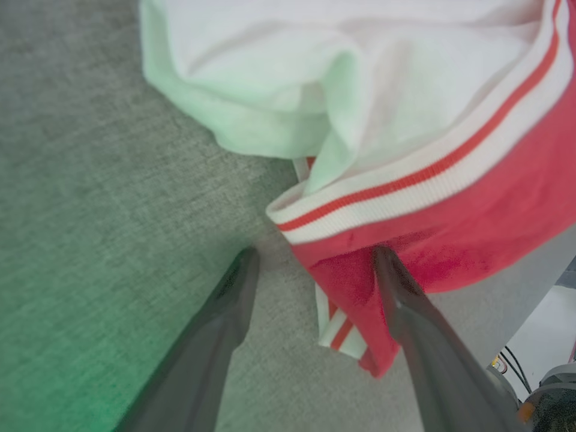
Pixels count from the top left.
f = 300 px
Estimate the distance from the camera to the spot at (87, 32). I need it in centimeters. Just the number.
7
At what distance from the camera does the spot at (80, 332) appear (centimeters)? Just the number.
8
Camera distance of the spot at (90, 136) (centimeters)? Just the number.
8
